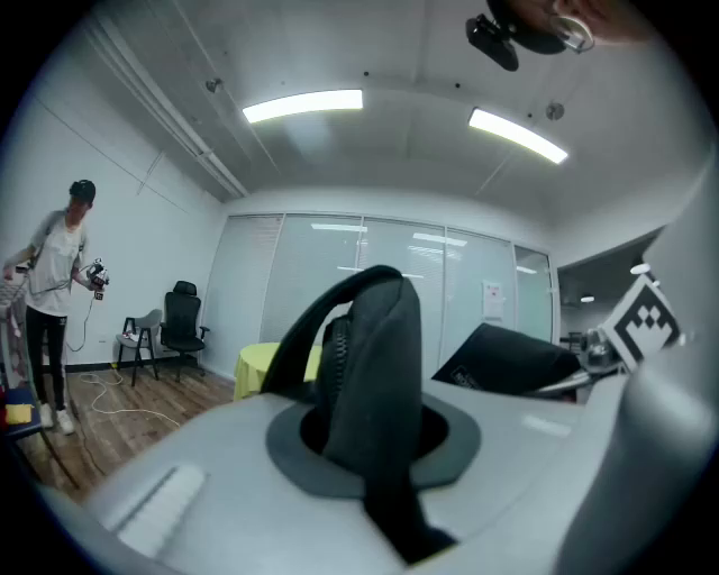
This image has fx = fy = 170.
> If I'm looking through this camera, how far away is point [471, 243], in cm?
216.0
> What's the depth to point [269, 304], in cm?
200.9
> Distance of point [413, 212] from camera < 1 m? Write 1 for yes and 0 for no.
0
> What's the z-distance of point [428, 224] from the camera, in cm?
220.0
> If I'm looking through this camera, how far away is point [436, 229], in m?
2.208
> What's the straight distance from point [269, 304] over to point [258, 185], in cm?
209.8
